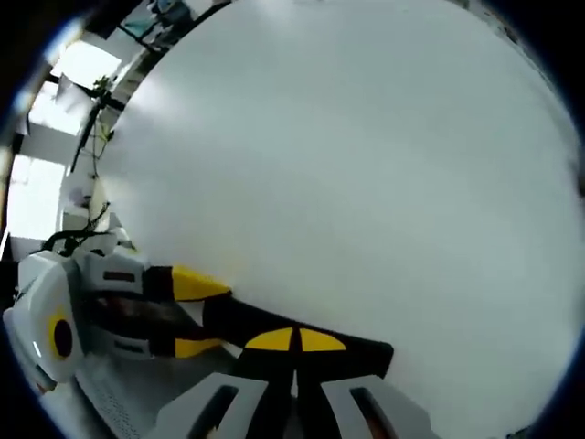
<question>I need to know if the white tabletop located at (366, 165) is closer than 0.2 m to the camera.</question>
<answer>yes</answer>
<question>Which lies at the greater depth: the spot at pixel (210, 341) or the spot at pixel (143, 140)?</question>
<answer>The spot at pixel (143, 140) sits farther back.</answer>
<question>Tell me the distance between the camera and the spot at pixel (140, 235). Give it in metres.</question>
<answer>Somewhere near 0.203 m.</answer>
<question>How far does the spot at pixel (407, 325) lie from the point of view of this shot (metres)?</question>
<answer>Somewhere near 0.113 m.</answer>
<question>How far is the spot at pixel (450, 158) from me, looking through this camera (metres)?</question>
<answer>0.109 m from the camera.</answer>
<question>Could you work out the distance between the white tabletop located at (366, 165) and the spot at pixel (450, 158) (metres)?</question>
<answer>Roughly 0.076 m.</answer>
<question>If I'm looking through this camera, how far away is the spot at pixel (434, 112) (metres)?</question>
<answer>Its depth is about 0.112 m.</answer>
